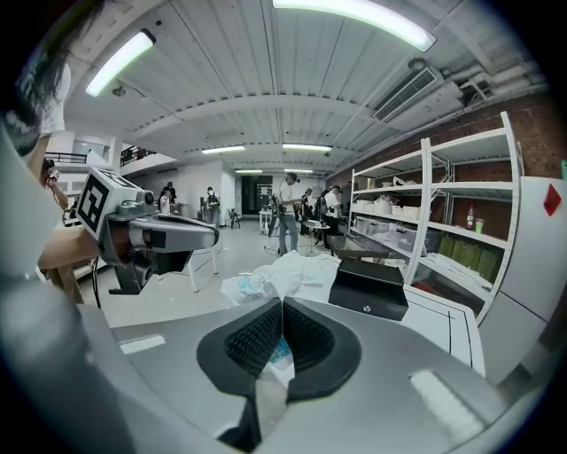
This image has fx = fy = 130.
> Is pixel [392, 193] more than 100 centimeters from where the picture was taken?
Yes.
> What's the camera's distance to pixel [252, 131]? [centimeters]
About 294.6 centimeters.
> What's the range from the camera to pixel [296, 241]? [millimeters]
About 2645 millimeters.
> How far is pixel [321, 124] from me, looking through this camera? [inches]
About 100.0 inches.
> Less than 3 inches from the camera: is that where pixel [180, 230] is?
No.
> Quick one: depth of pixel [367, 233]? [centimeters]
About 232.3 centimeters.
